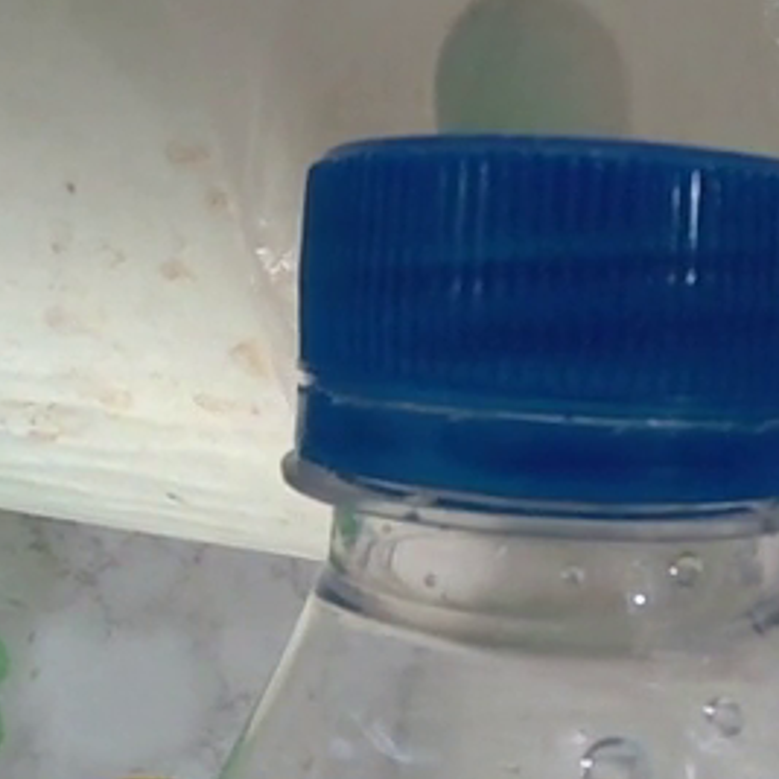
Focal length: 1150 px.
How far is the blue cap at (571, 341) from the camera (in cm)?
7.9
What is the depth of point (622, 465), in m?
0.079
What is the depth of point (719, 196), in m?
0.077
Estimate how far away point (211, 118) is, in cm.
17.0
